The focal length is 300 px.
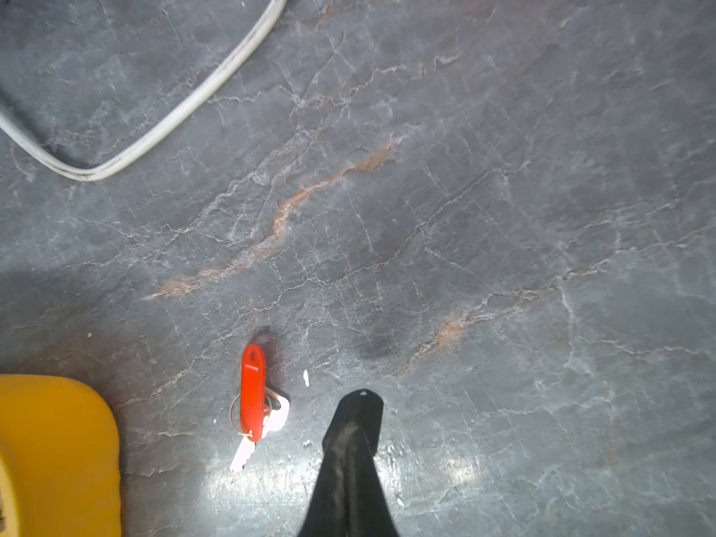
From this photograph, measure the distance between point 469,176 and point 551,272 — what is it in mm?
65

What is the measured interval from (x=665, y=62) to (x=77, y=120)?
1.131 feet

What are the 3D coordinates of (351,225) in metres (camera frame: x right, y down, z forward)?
(-0.004, -0.023, 0.174)

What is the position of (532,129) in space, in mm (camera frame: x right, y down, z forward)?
(95, -71, 167)

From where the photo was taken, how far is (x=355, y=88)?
174mm

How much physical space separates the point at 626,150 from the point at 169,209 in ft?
0.854

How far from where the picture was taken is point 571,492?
16.3cm

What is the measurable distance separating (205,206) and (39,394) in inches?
4.94

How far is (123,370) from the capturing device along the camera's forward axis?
0.183 metres

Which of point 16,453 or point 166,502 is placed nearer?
point 16,453

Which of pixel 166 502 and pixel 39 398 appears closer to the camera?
pixel 39 398

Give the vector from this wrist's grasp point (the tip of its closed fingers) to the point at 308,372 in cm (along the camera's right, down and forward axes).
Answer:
(-2.6, 0.6, 7.9)

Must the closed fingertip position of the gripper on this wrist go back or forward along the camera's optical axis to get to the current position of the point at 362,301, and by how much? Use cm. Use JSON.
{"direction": "forward", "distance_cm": 7.7}

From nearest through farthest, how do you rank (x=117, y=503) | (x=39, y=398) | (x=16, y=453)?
(x=16, y=453), (x=39, y=398), (x=117, y=503)

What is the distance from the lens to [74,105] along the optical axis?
0.617ft

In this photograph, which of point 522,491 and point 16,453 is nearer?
point 16,453

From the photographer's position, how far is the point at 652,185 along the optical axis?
0.533 ft

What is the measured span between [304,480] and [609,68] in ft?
0.887

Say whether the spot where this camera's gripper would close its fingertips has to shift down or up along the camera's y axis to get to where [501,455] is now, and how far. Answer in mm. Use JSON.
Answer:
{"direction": "down", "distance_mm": 44}

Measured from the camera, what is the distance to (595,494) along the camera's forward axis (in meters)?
0.163

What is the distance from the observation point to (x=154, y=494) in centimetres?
18.0

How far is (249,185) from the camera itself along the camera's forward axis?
7.04 inches

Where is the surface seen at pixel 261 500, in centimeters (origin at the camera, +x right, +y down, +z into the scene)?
(-5.7, 12.7, 17.6)

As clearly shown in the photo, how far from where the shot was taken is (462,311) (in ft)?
0.553

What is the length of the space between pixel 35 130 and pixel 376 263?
0.240m

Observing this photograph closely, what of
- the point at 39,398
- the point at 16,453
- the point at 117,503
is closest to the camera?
the point at 16,453

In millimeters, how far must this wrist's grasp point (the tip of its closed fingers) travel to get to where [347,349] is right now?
78
